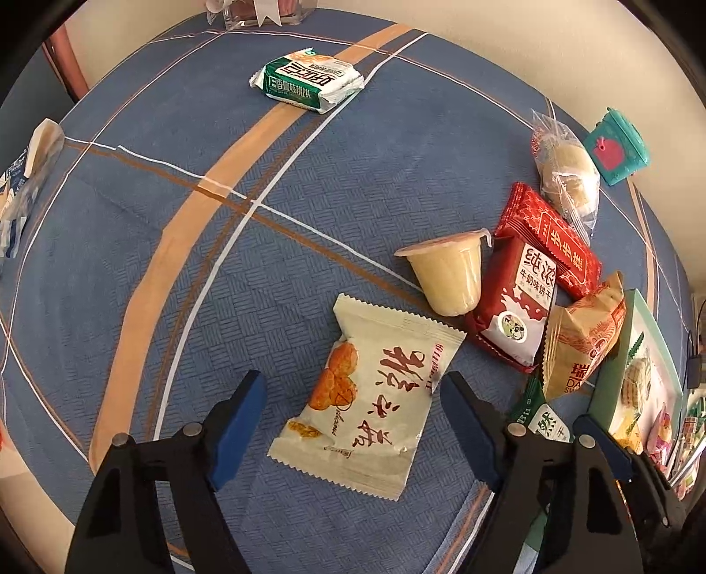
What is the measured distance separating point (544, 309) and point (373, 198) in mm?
117

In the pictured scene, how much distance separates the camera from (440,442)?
0.410 feet

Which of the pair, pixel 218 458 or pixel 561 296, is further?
pixel 561 296

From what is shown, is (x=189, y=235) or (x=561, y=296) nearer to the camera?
(x=189, y=235)

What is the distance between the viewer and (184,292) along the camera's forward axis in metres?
0.124

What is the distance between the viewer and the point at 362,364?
108 millimetres

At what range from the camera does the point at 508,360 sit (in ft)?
0.410

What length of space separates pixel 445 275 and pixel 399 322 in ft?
0.094

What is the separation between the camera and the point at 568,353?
11.5cm

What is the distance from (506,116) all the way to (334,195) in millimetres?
206

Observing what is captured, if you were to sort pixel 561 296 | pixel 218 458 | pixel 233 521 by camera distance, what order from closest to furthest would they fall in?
pixel 218 458
pixel 233 521
pixel 561 296

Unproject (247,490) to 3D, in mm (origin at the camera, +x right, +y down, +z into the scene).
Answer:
(-54, 96, 108)

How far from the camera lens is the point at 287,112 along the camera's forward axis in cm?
15.6

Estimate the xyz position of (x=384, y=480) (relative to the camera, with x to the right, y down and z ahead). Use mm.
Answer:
(14, 79, 102)

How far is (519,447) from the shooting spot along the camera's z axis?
61 millimetres

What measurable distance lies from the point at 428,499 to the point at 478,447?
0.080 metres

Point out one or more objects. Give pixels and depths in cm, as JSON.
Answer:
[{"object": "tablecloth", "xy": [177, 274], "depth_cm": 12.5}, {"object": "white rice-cracker packet", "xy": [371, 411], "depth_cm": 10.5}]

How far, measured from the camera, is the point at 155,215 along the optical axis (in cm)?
12.9
